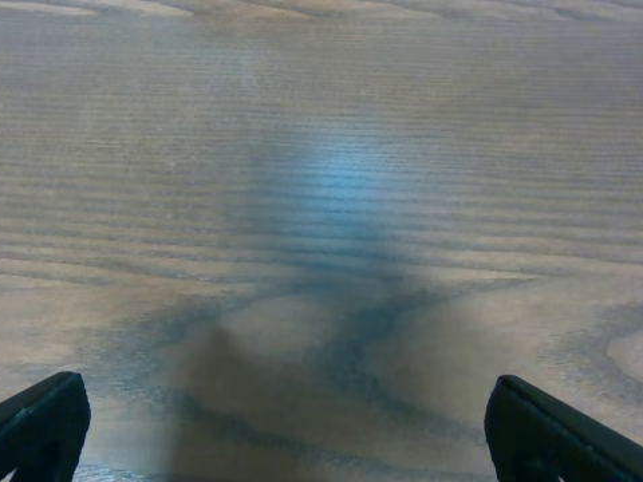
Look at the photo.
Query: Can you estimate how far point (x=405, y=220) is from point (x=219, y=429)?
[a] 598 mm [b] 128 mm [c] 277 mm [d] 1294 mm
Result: [b]
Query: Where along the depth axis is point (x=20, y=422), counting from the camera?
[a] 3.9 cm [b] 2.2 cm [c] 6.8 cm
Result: [c]
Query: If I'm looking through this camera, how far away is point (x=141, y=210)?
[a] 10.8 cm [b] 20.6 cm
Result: [b]
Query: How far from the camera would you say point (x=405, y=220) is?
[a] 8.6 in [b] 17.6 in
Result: [a]
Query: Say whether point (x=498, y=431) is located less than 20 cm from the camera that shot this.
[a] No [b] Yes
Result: [b]
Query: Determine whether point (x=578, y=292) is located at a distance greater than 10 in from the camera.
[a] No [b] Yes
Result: [a]
